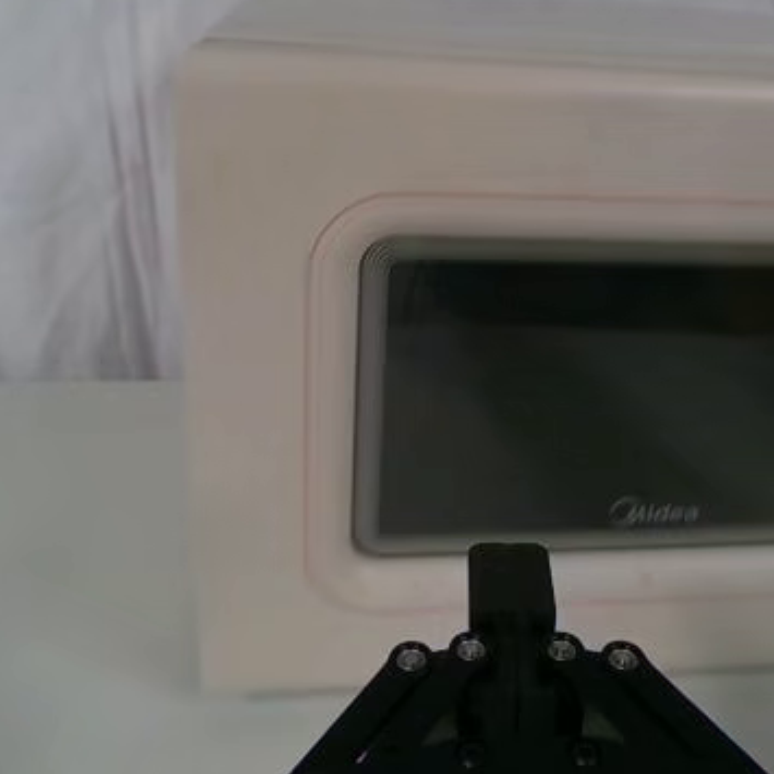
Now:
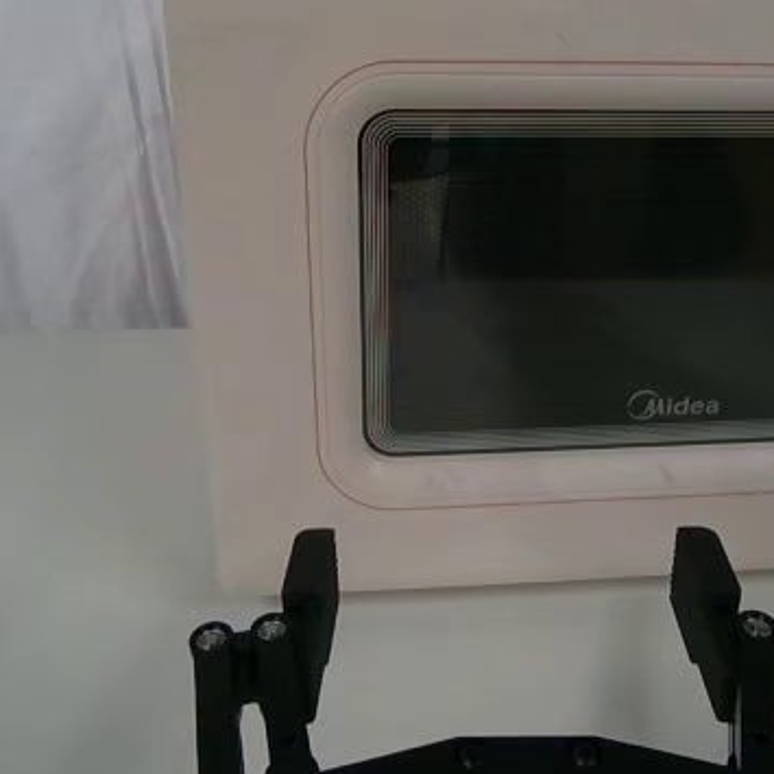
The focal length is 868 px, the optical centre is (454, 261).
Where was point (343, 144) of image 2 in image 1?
[345, 268]
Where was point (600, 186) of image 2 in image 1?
[594, 309]
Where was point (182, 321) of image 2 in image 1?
[155, 372]
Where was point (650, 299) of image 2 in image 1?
[637, 414]
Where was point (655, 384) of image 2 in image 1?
[637, 492]
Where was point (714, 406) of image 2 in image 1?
[693, 513]
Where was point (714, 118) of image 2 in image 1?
[706, 249]
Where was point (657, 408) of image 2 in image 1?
[638, 515]
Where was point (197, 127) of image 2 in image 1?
[201, 249]
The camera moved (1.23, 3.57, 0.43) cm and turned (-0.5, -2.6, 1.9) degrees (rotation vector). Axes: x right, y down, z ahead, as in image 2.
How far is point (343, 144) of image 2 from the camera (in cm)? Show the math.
Same point in image 1: (345, 268)
Lens distortion: small
Without the rotation = (345, 268) rotated by (0.5, 2.6, -1.9) degrees = (385, 263)
Shift in y = 263 - 144 = 119 px
Pixels from centre = 263 - 261 = 2 px
Depth = (focal length · move down - pixels from centre · move ahead) / shift = (868 · 3.57 - 2 · 0.43) / 119 = (3098.76 - 0.86) / 119 = 3097.9 / 119 = 26.0 cm
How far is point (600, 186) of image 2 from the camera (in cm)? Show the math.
Same point in image 1: (594, 309)
Lens distortion: small
Without the rotation = (594, 309) rotated by (0.5, 2.6, -1.9) degrees = (636, 296)
Shift in y = 296 - 186 = 110 px
Pixels from centre = 296 - 261 = 35 px
Depth = (focal length · move down - pixels from centre · move ahead) / shift = (868 · 3.57 - 35 · 0.43) / 110 = (3098.76 - 15.05) / 110 = 3083.71 / 110 = 28.0 cm
